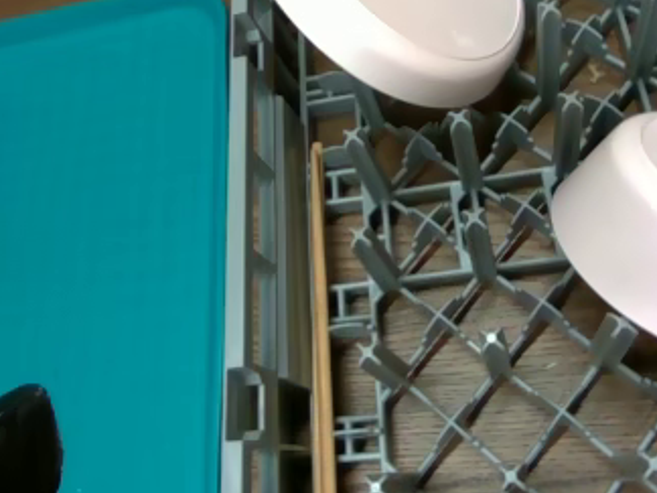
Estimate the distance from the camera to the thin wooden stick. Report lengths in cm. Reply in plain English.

I'd estimate 33.8 cm.

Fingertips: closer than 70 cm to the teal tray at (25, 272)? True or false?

True

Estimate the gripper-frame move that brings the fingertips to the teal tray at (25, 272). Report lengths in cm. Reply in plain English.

Move the gripper 23.4 cm left, 16.8 cm down and 30.2 cm forward.

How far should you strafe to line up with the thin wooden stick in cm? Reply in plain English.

About 2.5 cm left, I think.

